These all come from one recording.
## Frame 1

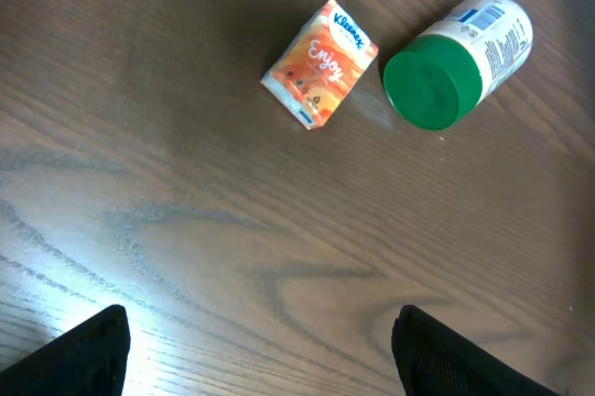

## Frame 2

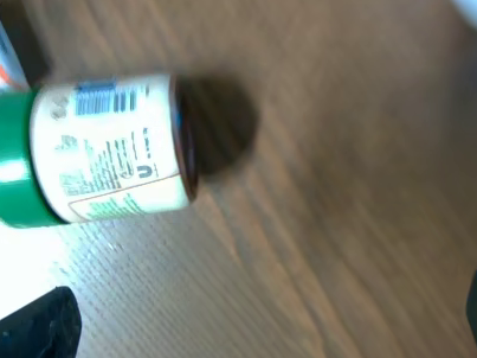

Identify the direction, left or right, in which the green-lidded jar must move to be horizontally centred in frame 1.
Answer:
left
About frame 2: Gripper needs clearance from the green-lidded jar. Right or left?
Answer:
right
